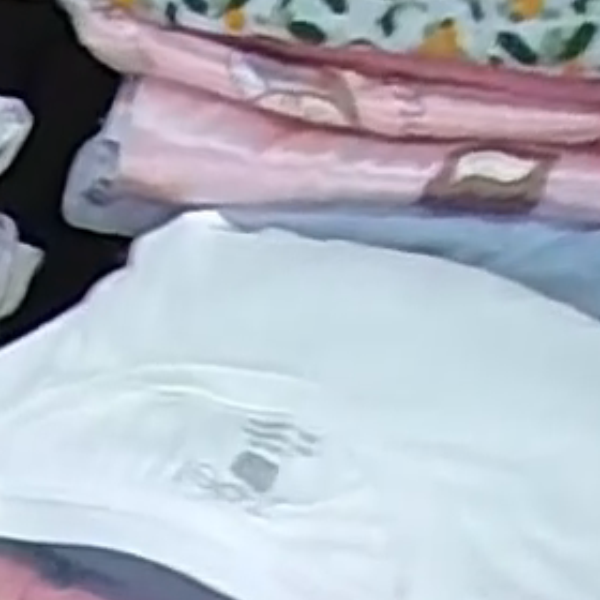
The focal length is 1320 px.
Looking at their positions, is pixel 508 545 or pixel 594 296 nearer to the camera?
pixel 508 545

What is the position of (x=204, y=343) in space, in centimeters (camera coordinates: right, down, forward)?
(-3.7, 1.7, 51.1)

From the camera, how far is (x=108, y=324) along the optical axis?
20.59 inches

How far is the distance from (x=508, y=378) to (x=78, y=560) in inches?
6.81

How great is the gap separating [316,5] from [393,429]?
0.700 feet

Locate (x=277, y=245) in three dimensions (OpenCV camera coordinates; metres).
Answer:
(-0.010, -0.023, 0.572)

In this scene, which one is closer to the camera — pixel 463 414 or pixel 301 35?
pixel 463 414

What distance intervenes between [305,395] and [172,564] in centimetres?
8.3

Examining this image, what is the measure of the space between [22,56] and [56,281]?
138 millimetres

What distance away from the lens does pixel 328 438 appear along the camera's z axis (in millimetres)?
466

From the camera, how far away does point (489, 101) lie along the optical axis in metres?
0.580

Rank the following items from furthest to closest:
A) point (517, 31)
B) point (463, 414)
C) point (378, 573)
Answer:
point (517, 31)
point (463, 414)
point (378, 573)

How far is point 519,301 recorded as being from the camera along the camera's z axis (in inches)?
21.07

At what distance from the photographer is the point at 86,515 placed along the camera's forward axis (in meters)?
0.454

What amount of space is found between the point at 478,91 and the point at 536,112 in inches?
1.04

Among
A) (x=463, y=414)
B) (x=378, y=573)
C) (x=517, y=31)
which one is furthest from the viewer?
(x=517, y=31)

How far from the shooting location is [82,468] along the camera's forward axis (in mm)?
466

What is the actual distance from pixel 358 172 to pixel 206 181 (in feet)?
0.223

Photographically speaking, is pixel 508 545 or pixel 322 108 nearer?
pixel 508 545

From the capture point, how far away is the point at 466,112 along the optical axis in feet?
1.911

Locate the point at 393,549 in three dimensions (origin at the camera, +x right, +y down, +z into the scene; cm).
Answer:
(3.1, 8.2, 42.8)

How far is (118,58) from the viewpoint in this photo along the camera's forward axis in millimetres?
602

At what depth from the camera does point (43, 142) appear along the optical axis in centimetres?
79.3
